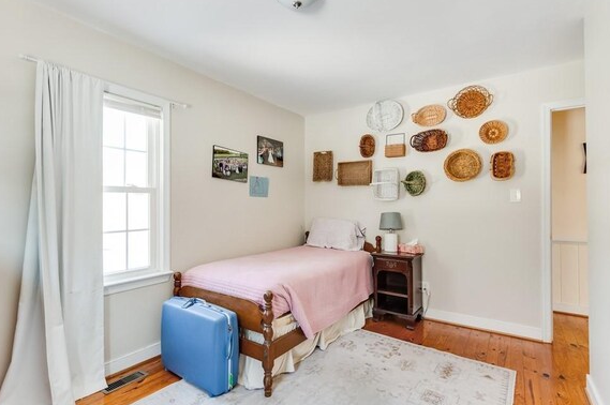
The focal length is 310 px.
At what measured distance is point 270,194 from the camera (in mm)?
3730

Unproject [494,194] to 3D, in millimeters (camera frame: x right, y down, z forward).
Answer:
(1835, -77, 3092)

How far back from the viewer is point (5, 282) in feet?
5.80

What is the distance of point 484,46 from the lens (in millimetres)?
2487

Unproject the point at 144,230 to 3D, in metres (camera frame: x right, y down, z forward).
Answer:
(-1.31, 0.23, 2.52)

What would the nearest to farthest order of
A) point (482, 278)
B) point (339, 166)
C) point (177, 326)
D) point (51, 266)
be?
point (51, 266) → point (177, 326) → point (482, 278) → point (339, 166)

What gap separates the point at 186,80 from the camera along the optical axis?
277cm

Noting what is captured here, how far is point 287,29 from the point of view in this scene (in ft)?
7.22

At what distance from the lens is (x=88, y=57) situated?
2.14 m

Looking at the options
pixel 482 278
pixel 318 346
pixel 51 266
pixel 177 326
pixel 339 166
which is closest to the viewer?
pixel 51 266

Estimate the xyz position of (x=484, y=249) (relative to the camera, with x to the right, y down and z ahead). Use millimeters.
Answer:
(1769, 463, 3153)

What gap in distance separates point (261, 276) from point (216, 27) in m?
1.78

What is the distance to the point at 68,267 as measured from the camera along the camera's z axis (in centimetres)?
195

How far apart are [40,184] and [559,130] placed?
4.89 m

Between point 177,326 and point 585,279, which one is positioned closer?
point 177,326

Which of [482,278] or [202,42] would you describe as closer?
[202,42]

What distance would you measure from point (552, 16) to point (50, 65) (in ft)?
10.6

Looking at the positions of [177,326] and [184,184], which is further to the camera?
[184,184]

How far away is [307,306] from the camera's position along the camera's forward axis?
2.36 metres

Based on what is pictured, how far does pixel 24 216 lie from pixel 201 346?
4.35 feet

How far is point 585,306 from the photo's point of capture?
3.45 meters

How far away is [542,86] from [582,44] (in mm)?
460

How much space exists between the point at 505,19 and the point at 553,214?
101 inches
